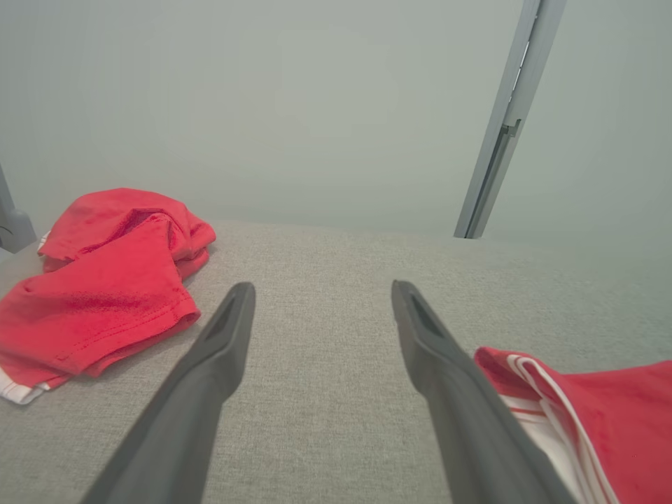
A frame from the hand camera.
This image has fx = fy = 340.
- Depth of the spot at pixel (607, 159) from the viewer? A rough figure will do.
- 0.72m
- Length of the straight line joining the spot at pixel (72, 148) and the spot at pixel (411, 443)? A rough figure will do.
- 0.78m
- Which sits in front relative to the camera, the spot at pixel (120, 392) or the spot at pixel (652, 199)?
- the spot at pixel (120, 392)
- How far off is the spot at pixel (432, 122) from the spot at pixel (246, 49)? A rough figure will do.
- 0.36m
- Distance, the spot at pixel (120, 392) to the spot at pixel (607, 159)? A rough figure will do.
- 0.92m
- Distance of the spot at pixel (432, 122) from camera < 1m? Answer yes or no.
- yes
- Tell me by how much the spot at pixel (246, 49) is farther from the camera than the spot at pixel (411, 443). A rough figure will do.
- 0.40m
